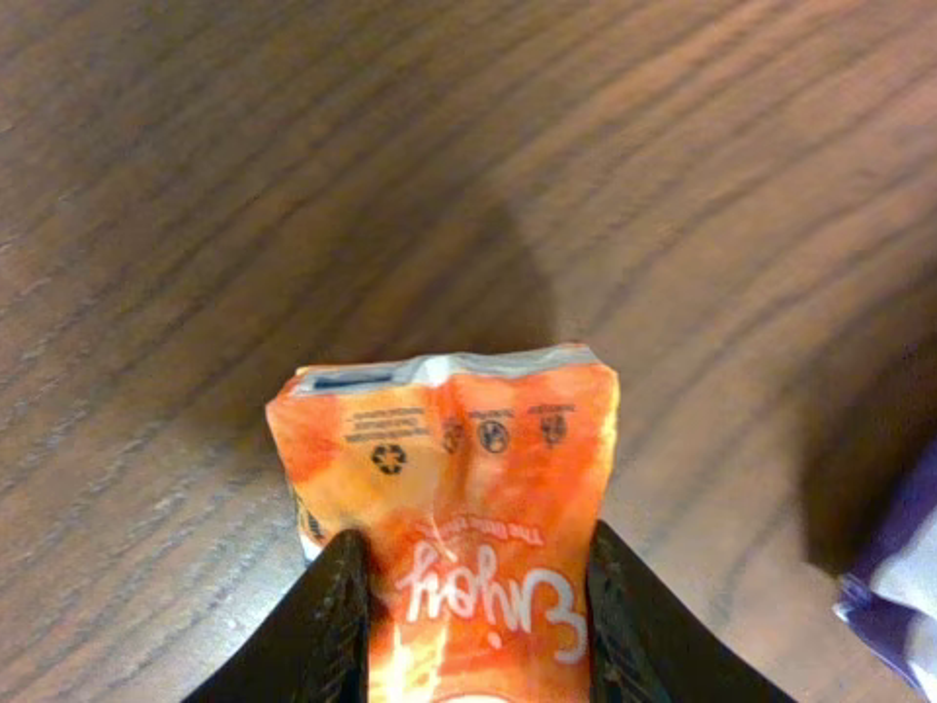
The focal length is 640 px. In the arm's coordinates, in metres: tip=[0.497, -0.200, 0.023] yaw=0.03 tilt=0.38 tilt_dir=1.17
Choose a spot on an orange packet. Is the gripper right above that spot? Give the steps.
Orange packet: at (446, 450)
Going straight down, the gripper lands at: (457, 581)
Error right in the image ≈ -0.003 m
Error up in the image ≈ 0.022 m
Image right, in the arm's axes = (cos(yaw), sin(yaw)) = (cos(0.03), sin(0.03)) = (1.000, 0.030)
Image up, in the arm's axes = (-sin(yaw), cos(yaw)) = (-0.030, 1.000)
Move = error right × image right + error up × image up = -0.003 × (1.000, 0.030) + 0.022 × (-0.030, 1.000) = (-0.004, 0.022) m
Goal = tip + move = (0.497, -0.200) + (-0.004, 0.022) = (0.493, -0.178) m
Distance to move = √((-0.004)² + 0.022²) = 0.022 m
Lined up (within 0.02 m)? 0.022 ≥ 0.02, so no
